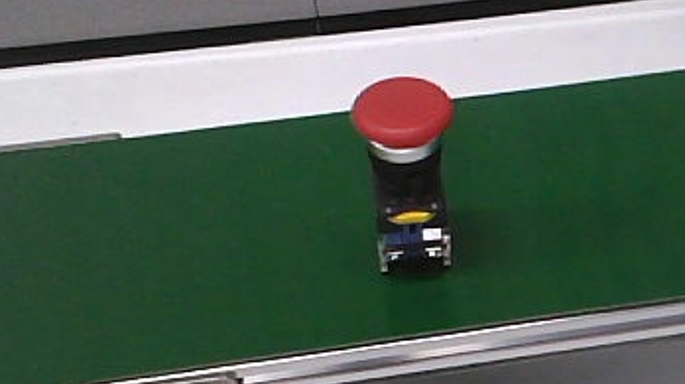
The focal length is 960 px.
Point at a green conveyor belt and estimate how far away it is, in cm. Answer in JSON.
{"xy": [117, 258], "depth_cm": 41.3}
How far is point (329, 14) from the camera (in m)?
0.646
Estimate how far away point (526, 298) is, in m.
0.389
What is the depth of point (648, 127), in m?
0.459
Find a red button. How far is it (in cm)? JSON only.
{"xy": [400, 111], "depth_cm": 34.4}
